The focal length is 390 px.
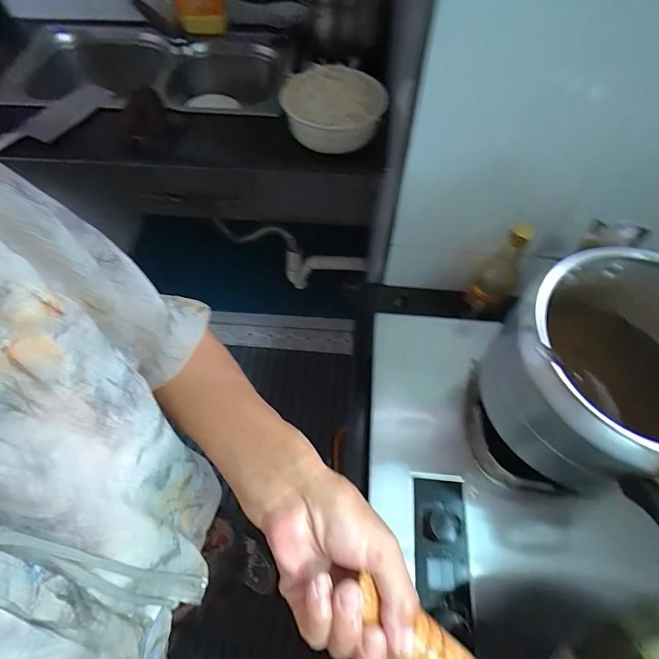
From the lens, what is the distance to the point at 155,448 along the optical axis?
27.7 centimetres

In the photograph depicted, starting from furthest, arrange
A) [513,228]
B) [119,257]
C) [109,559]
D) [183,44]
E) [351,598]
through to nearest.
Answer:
[183,44], [513,228], [119,257], [109,559], [351,598]

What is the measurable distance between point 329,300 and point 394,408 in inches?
29.96

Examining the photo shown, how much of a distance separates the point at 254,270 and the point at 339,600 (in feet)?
4.62

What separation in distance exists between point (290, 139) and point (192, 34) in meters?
0.50

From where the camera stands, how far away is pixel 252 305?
157.8cm

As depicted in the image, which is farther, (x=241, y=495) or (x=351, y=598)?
(x=241, y=495)

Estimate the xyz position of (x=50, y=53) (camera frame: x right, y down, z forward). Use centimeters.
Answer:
(-83.2, -82.3, 115.7)

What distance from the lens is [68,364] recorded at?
0.672ft

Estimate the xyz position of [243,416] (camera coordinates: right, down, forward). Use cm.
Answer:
(-6.5, 6.5, 29.2)

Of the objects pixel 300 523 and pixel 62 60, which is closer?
pixel 300 523

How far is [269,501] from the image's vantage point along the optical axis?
252 mm

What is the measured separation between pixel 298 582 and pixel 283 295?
134.0 cm

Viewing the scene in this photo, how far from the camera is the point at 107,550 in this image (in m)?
0.24

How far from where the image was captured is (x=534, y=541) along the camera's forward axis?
67.6 centimetres

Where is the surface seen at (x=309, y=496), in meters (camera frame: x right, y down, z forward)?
(-0.013, 0.106, 0.246)

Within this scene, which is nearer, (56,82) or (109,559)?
(109,559)

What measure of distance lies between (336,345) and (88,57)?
1.20 meters

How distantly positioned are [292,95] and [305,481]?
2.775 feet

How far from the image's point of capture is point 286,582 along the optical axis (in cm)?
24.6

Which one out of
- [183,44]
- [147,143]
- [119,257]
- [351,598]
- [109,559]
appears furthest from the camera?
[183,44]

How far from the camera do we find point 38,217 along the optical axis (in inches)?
7.49

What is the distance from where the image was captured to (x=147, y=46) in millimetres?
1174
